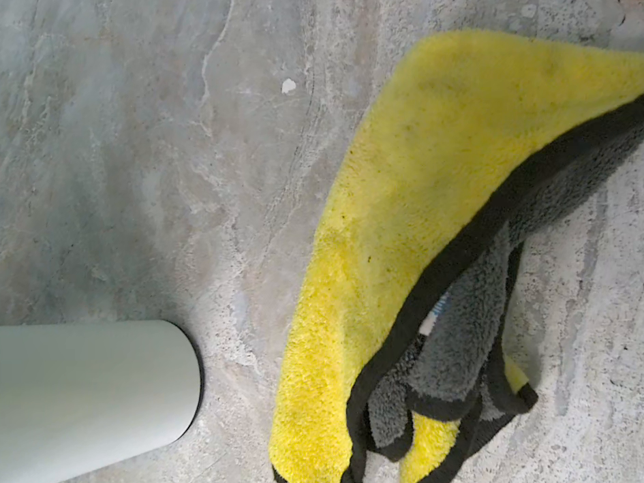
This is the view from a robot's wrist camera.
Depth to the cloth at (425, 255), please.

About 14.3 cm.

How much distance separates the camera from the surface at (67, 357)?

About 20.5 cm.

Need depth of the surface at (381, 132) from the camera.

About 15.8 cm.

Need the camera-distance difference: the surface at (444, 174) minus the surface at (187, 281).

About -12.7 cm.

